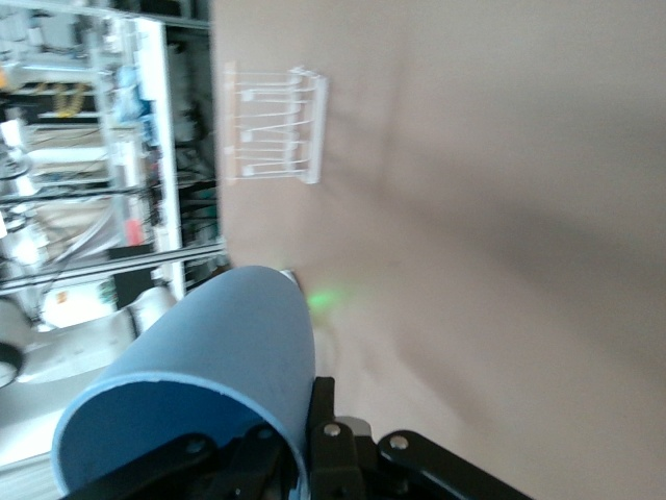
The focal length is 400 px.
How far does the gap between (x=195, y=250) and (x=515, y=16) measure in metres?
1.39

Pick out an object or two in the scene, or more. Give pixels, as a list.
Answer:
- cup (208, 386)

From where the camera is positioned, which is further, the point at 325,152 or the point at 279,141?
the point at 279,141

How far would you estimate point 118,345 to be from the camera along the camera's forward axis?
2.616ft

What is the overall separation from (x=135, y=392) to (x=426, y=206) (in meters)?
0.55

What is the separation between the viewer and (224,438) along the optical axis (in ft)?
0.58

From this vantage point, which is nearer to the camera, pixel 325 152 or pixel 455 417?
pixel 455 417

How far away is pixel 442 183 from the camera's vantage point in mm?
598

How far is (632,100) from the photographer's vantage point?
0.39 meters

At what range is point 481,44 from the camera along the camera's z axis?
508 mm

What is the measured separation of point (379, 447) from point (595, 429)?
482 mm

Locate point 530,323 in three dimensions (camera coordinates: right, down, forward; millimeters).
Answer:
(251, 93, 517)

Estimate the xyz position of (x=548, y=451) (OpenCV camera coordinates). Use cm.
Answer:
(27.7, 25.9, 51.7)

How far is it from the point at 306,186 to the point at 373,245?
0.905 ft

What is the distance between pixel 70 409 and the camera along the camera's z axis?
0.12 meters

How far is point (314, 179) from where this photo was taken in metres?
0.92

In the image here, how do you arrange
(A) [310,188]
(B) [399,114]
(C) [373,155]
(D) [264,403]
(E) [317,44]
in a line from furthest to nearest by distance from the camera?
(A) [310,188] → (E) [317,44] → (C) [373,155] → (B) [399,114] → (D) [264,403]

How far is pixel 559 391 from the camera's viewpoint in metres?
0.50
